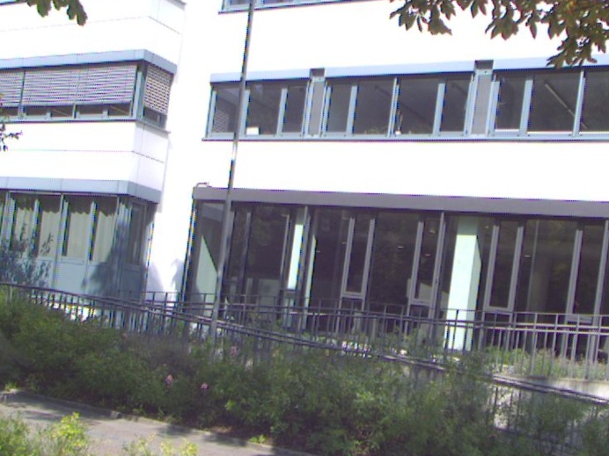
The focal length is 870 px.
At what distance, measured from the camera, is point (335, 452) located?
974cm

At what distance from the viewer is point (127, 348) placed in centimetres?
1347

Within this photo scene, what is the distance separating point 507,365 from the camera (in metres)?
14.9

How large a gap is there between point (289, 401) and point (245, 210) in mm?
13673

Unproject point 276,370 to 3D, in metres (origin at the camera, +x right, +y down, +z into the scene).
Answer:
(-0.36, 1.80, 11.27)

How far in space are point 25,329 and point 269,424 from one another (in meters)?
4.78

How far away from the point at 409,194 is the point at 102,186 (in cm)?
748

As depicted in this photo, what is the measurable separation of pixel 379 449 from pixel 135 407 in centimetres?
363

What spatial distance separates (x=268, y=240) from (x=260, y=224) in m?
0.64

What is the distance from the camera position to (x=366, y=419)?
32.7ft

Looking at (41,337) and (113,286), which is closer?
(41,337)

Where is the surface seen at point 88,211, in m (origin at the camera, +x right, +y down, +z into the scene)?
(-5.35, -0.37, 21.90)

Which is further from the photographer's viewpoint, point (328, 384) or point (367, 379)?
point (328, 384)

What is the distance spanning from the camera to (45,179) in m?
22.2

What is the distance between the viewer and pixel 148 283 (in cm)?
2139

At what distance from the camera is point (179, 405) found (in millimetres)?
11331

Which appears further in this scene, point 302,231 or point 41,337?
point 302,231

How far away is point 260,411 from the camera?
1038 centimetres

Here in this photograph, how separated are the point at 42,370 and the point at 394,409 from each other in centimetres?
609

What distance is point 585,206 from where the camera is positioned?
16494 millimetres

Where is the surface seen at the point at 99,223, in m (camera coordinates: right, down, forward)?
(-5.04, -0.06, 21.55)

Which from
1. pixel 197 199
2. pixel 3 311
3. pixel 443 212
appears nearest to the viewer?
pixel 3 311

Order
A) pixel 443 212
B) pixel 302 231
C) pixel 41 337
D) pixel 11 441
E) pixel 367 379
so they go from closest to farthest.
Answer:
pixel 11 441 → pixel 367 379 → pixel 41 337 → pixel 443 212 → pixel 302 231
